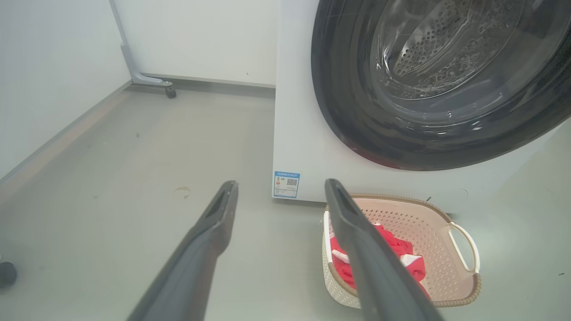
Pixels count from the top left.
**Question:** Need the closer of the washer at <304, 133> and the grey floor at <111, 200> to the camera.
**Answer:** washer

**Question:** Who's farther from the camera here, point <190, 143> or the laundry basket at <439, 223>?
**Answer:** point <190, 143>

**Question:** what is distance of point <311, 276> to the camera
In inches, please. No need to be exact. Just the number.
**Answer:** 21

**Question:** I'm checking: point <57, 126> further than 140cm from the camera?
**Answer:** No.

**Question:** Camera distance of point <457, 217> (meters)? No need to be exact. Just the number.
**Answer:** 0.69

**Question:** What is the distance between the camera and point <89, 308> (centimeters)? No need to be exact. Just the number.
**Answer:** 45

